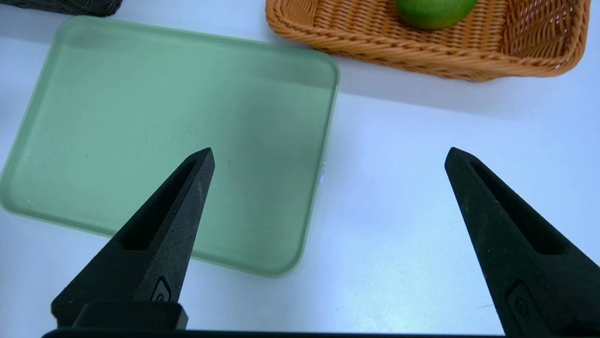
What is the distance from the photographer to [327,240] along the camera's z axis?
0.337 metres

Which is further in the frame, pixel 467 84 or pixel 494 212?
pixel 467 84

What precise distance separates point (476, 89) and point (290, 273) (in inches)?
11.91

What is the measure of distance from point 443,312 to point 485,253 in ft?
0.884

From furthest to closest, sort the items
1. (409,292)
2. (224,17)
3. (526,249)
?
1. (224,17)
2. (409,292)
3. (526,249)

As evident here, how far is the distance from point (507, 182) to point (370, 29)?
9.44 inches

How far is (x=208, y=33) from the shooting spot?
398 millimetres

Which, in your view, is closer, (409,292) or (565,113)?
(409,292)

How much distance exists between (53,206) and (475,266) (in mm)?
493

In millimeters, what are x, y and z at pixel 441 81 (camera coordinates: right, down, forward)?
(167, -107, 363)

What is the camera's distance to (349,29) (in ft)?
1.237

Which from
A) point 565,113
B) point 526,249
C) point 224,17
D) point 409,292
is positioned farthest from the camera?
point 224,17

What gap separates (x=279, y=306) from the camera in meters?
0.327

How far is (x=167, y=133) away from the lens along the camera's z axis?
374mm

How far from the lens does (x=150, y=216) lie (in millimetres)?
84

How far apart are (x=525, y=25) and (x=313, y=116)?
0.830ft

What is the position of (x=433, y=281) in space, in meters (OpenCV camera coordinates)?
(0.139, 0.117, 0.321)

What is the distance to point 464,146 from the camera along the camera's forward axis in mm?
346

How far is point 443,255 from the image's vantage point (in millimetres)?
325

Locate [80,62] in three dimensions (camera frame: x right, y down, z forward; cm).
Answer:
(-29.6, -14.5, 40.3)

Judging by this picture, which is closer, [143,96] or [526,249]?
[526,249]

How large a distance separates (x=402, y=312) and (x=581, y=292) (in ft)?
0.938

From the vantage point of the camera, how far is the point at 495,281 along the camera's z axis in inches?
3.39
